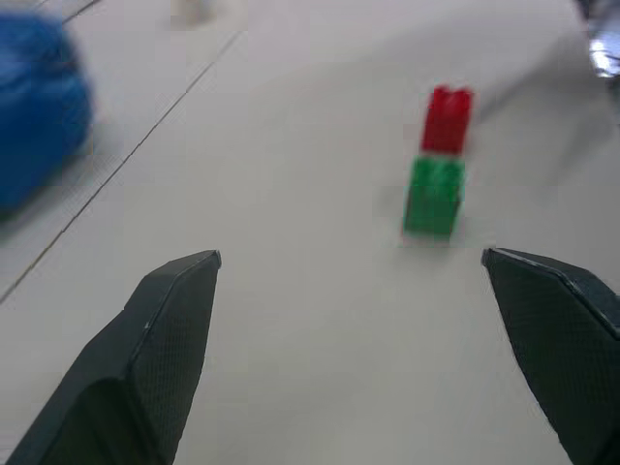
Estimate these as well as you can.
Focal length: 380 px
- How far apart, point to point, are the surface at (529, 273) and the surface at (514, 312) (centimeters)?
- about 1.1 centimeters
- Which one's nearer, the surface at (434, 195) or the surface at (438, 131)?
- the surface at (434, 195)
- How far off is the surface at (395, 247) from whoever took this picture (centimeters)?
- about 23.2 centimeters
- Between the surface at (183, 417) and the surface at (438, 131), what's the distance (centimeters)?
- about 26.2 centimeters
